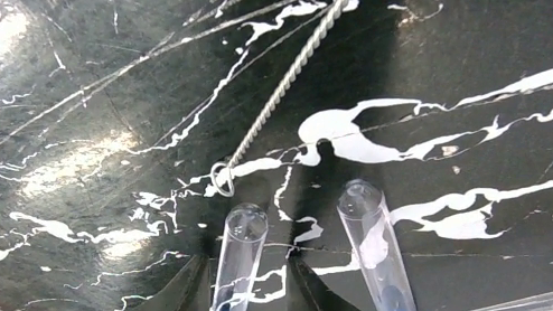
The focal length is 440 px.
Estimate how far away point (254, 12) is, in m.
0.086
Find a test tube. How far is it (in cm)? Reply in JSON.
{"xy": [231, 303], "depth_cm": 16.6}
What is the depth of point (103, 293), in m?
0.180
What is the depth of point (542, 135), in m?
0.100
